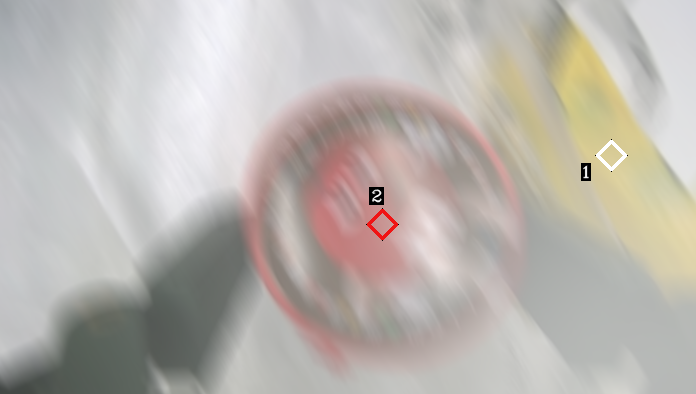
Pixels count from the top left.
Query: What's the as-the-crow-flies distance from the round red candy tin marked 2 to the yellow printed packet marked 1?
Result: 6.5 centimeters
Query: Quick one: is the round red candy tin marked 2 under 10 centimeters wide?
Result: yes
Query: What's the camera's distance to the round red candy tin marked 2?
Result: 6.9 centimeters
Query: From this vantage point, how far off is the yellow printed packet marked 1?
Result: 8.9 centimeters
